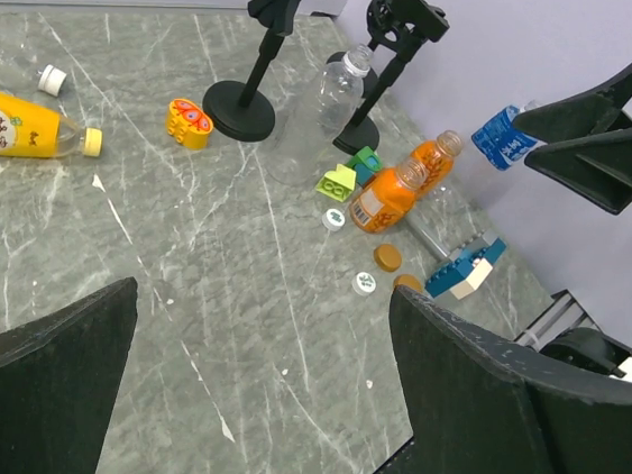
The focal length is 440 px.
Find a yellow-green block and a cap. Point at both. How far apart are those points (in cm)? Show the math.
Yellow-green block: at (338, 184), depth ≈ 61.8 cm
Cap: at (93, 137), depth ≈ 47.7 cm
Difference in the image plane ≈ 28.7 cm
Depth difference = 61.8 − 47.7 = 14.1 cm
Total distance = √(difference in the image plane² + depth difference²) = √(28.7² + 14.1²) = 32.0 cm
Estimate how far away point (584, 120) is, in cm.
40.5
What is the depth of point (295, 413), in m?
0.451
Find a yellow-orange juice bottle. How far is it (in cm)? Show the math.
Pixel: (437, 154)
Opposite edges: (420, 145), (446, 174)
Apparent size = √((446 − 420)² + (174 − 145)²) = 39 px
Physical size ≈ 5.9 cm
Distance from the camera = focal length × physical size ÷ apparent size = 440 × 5.9 ÷ 39 = 66.6 cm
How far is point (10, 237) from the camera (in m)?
0.423
